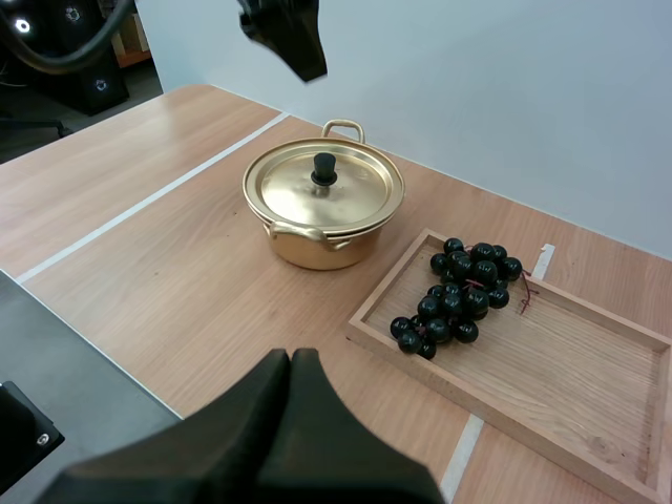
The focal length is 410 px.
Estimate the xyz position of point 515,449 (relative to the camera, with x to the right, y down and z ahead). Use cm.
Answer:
(14.0, 15.4, 31.9)

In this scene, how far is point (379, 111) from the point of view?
22.72 inches

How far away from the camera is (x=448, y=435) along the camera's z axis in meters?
0.33

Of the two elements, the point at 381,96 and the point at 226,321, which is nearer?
the point at 226,321

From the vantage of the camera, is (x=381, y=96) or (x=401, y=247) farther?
(x=381, y=96)

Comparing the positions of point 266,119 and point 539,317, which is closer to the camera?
point 539,317

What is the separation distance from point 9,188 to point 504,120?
2.055 feet

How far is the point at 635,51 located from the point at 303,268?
15.05 inches

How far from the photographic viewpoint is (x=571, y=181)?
48.4 cm

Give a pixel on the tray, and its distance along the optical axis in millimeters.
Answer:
(567, 368), 362 millimeters

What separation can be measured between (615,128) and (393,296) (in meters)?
0.30

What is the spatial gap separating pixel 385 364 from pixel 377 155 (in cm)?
23.6

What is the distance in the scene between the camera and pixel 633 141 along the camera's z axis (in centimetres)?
42.3

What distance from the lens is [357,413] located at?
0.33m

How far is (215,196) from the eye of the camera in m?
0.52

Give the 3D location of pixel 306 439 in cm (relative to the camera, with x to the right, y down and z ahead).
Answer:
(-0.5, 2.9, 6.4)

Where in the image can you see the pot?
(316, 247)

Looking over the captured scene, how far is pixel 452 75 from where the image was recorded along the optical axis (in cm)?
48.7

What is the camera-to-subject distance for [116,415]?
1.03 m
